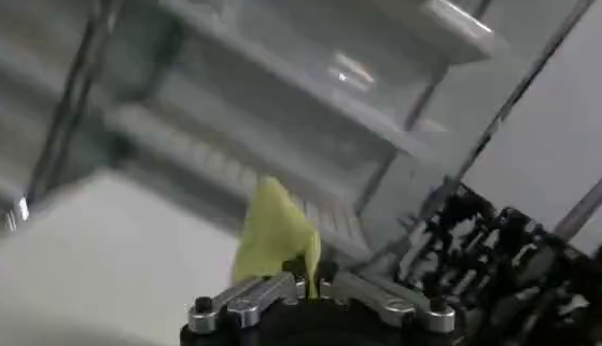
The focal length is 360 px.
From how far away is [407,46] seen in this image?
53.82 inches

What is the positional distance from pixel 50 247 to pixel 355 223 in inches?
41.48

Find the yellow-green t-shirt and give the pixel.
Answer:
(277, 235)

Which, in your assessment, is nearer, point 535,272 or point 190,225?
point 190,225

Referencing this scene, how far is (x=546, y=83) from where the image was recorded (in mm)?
1599

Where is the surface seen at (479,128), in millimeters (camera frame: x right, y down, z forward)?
(479, -118, 970)

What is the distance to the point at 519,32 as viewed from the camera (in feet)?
3.412

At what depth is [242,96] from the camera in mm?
1339

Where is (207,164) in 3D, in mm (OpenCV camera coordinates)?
(-278, -25, 1044)

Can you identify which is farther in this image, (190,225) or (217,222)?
(217,222)

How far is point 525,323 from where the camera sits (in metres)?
1.359

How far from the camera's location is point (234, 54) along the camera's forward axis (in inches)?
51.06

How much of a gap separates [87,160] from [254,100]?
23.72 inches

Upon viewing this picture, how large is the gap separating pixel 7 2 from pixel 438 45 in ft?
4.957

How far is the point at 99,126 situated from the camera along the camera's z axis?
3.352 feet

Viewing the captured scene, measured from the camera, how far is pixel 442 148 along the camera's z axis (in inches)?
43.03

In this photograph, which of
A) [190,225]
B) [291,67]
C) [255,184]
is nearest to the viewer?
[190,225]

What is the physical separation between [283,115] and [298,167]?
214 millimetres
